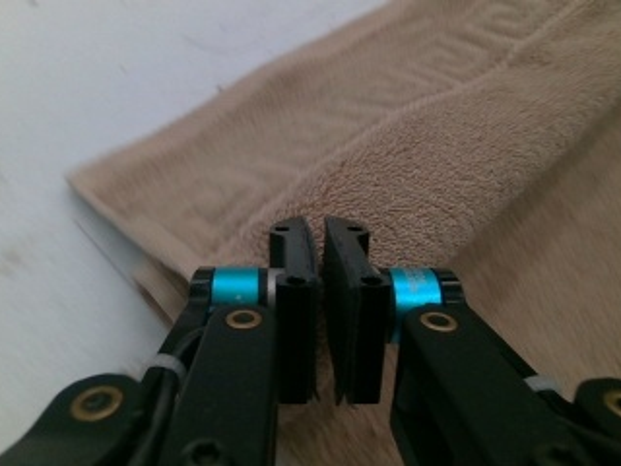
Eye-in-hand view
Can you estimate how far the surface at (x=214, y=408) is from the surface at (x=247, y=334) in inches? Leave out the unit.
0.6
Can you estimate how far the surface at (x=559, y=288) is from the surface at (x=189, y=233) in inches? Leave out the unit.
5.5
Can you estimate how far the surface at (x=290, y=299) is from the surface at (x=167, y=299) in inches? Leave out the unit.
2.9
Is it more than 5.7 inches from the camera to the surface at (x=290, y=299)?
No.
The surface at (x=189, y=233) is how far from the camera in inches? Leave out the unit.
6.1
what depth is the surface at (x=559, y=288) at
(in inches) Leave out the unit.
6.5
What's the depth of the surface at (x=247, y=334) in this frame in inches? Leave out the unit.
2.6
